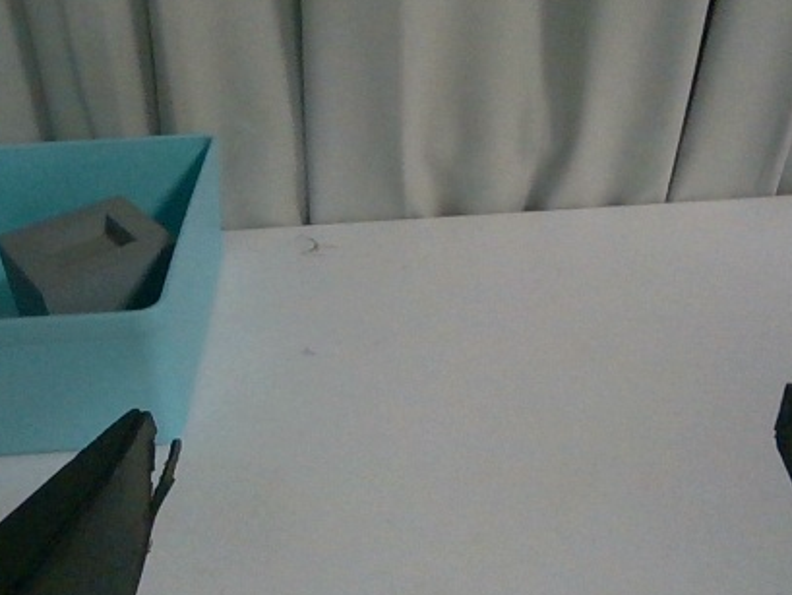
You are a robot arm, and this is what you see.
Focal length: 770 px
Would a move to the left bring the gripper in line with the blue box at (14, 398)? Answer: Yes.
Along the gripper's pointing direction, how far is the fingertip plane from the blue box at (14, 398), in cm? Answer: Approximately 24.4 cm.
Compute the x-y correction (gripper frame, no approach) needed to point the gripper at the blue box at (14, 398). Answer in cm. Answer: Left by 20.6 cm, then down by 21.3 cm.
